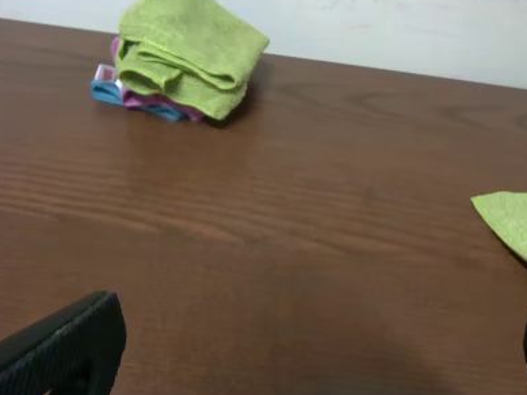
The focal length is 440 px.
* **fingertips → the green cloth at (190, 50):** 35.9 centimeters
